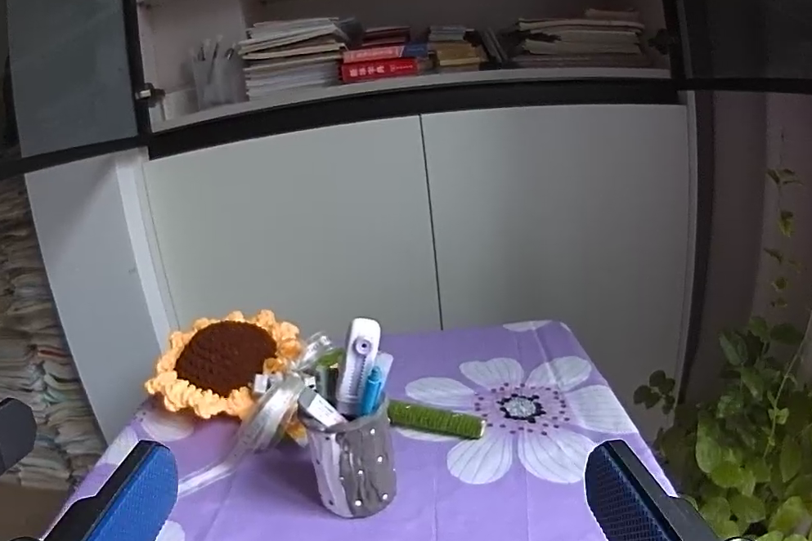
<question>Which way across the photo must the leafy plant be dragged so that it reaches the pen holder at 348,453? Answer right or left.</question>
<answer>left</answer>
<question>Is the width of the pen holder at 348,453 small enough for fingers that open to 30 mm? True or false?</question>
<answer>false</answer>
